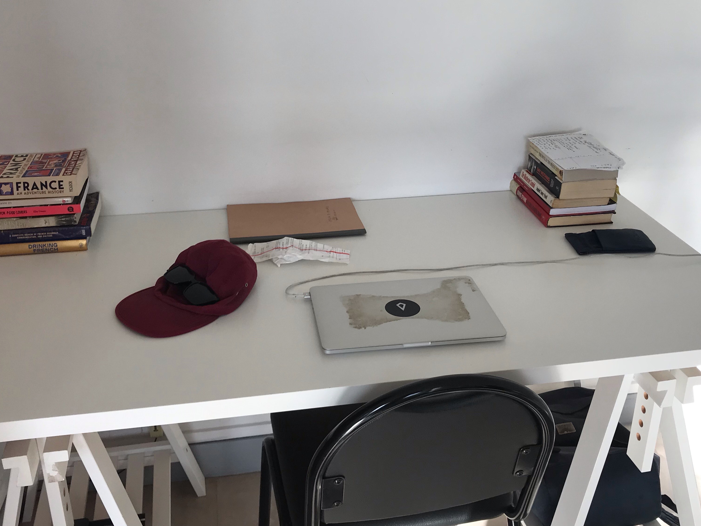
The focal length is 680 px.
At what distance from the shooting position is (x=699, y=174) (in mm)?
1879

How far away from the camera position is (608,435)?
129cm

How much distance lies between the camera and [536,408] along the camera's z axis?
1.05m

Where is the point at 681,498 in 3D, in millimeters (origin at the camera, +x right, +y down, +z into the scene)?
(687, 488, 1435)

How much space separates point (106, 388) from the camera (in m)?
1.07

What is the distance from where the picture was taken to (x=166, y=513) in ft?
5.55

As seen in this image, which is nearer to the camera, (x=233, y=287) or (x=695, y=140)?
(x=233, y=287)

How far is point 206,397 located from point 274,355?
145mm

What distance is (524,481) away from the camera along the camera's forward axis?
121cm

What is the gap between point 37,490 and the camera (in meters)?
1.87

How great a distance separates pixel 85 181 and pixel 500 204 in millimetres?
1006

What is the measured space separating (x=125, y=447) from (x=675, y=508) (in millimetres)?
1408

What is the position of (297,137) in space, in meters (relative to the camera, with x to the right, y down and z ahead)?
(-0.13, -0.31, 1.66)

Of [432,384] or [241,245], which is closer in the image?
[432,384]

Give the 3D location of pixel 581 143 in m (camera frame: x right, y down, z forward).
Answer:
(0.57, -0.30, 1.67)

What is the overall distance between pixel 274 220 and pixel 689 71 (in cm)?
114

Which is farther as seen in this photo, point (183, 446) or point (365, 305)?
point (183, 446)

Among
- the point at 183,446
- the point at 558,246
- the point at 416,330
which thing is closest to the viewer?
the point at 416,330

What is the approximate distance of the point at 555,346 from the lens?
1175 millimetres

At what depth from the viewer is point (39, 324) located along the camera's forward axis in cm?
122

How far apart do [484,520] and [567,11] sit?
1.21m

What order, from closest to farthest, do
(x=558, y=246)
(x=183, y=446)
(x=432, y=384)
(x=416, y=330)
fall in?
1. (x=432, y=384)
2. (x=416, y=330)
3. (x=558, y=246)
4. (x=183, y=446)

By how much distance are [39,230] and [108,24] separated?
0.47m
